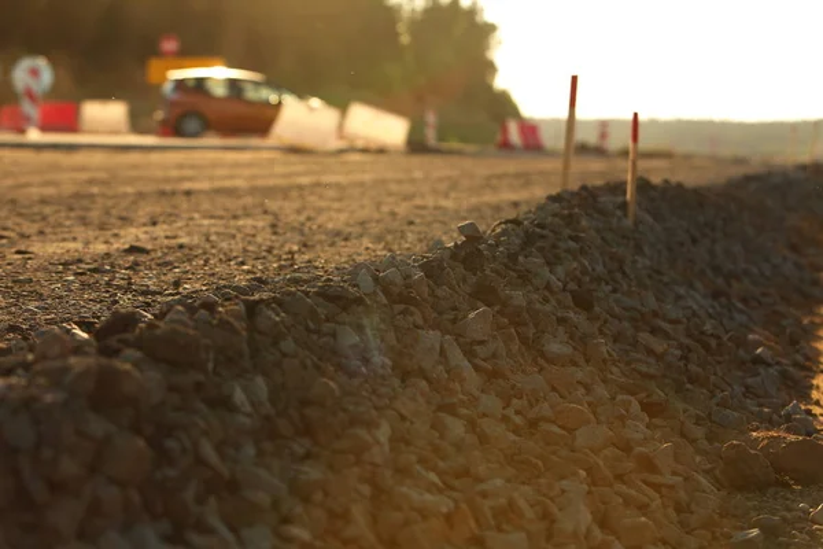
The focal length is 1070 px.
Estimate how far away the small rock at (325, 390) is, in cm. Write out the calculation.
Edges: (308, 393), (340, 393)
Actual size ~ 11.4 cm
Size in the image = 340 - 308 = 32 px
Depth = focal length * actual size / size in the image = 1070 * 11.4 / 32 = 381.2 cm
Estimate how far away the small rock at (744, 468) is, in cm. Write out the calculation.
Edges: (720, 470), (774, 470)
Actual size ~ 24.6 cm
Size in the image = 774 - 720 = 54 px
Depth = focal length * actual size / size in the image = 1070 * 24.6 / 54 = 487.4 cm
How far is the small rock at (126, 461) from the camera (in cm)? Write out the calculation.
Edges: (126, 432), (126, 484)
Actual size ~ 15.1 cm
Size in the image = 484 - 432 = 52 px
Depth = focal length * actual size / size in the image = 1070 * 15.1 / 52 = 310.7 cm
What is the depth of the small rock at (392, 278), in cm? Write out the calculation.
Edges: (378, 279), (403, 279)
Actual size ~ 11.3 cm
Size in the image = 403 - 378 = 25 px
Depth = focal length * actual size / size in the image = 1070 * 11.3 / 25 = 483.6 cm
